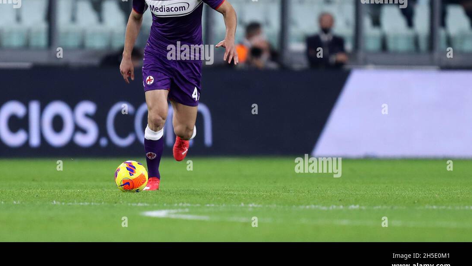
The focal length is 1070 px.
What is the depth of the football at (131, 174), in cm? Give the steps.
Edges: (114, 176), (148, 176)
Actual size ≈ 30.5 cm
Size in the image = 148 - 114 = 34 px
Distance = focal length × actual size / size in the image = 1070 × 30.5 / 34 = 959.9 cm
